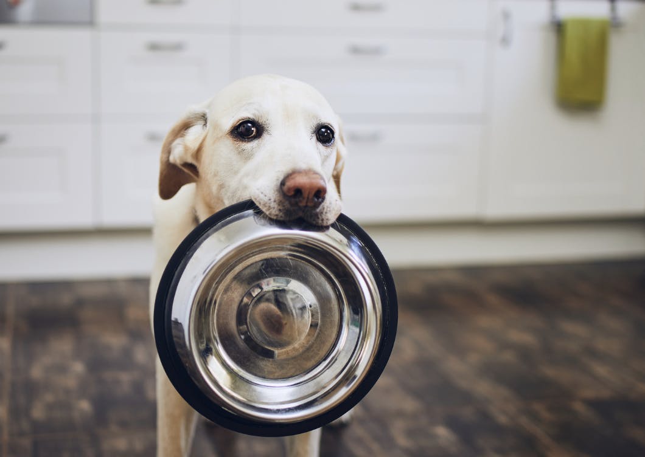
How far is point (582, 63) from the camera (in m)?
2.71
